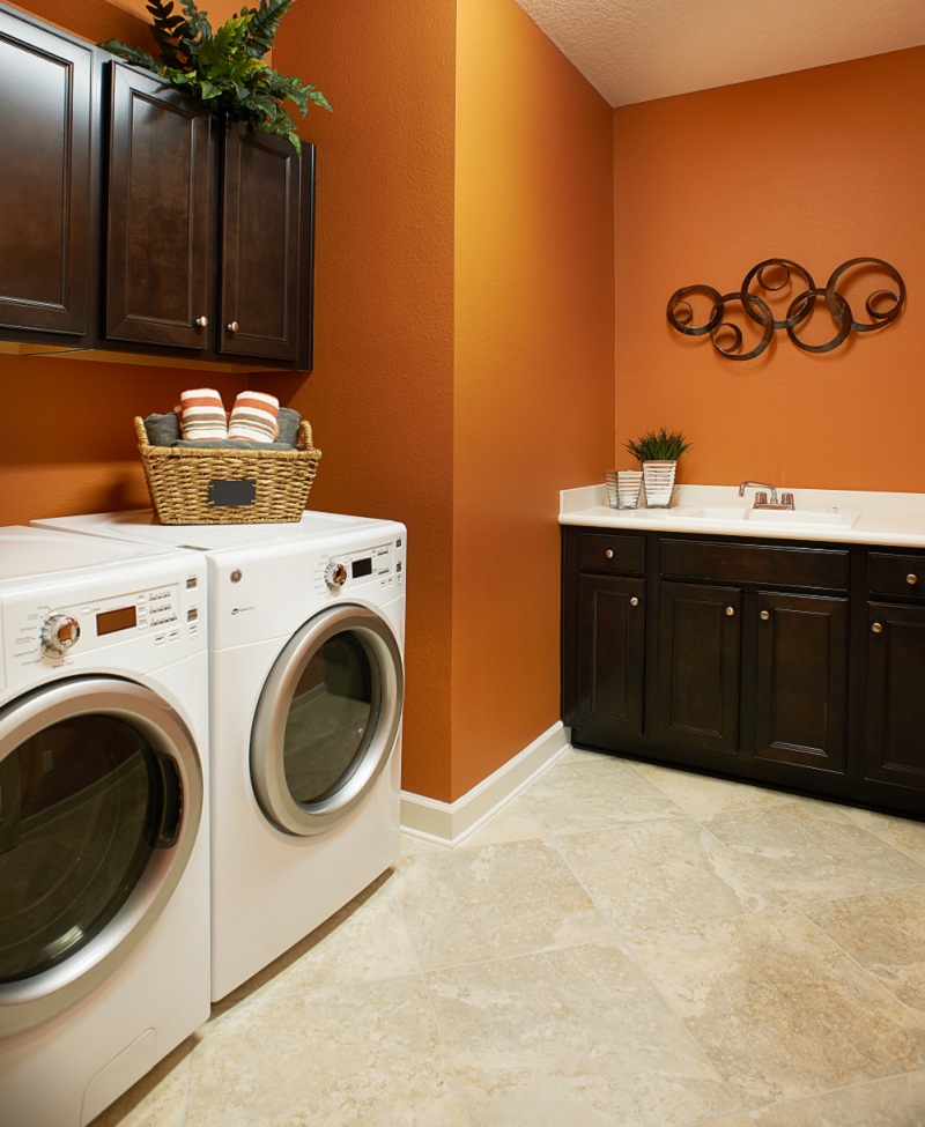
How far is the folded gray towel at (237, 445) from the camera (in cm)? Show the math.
Endpoints: (172, 442), (292, 446)
Physical size ≈ 29.6 cm
Size in pixels = √((292 - 172)² + (446 - 442)²) = 120 px
Focal length ≈ 800 px
Depth = focal length × physical size / size in pixels = 800 × 29.6 / 120 = 197.3 cm
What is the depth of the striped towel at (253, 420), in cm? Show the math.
Endpoints: (254, 391), (254, 442)
Physical size ≈ 13.3 cm
Size in pixels = 442 - 391 = 51 px
Depth = focal length × physical size / size in pixels = 800 × 13.3 / 51 = 208.6 cm
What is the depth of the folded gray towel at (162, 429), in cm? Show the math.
Endpoints: (144, 428), (180, 428)
Physical size ≈ 8.8 cm
Size in pixels = 180 - 144 = 36 px
Depth = focal length × physical size / size in pixels = 800 × 8.8 / 36 = 195.6 cm
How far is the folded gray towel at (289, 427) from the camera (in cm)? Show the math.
Endpoints: (290, 408), (284, 445)
Physical size ≈ 10.2 cm
Size in pixels = √((290 - 284)² + (445 - 408)²) = 37 px
Depth = focal length × physical size / size in pixels = 800 × 10.2 / 37 = 220.5 cm
